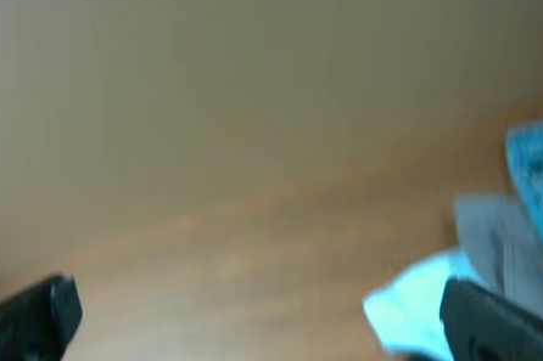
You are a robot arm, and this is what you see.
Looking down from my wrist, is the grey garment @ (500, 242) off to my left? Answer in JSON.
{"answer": false}
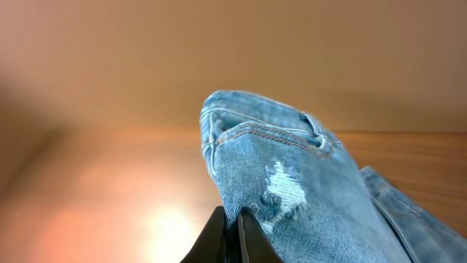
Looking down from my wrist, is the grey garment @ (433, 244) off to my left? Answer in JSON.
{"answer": false}
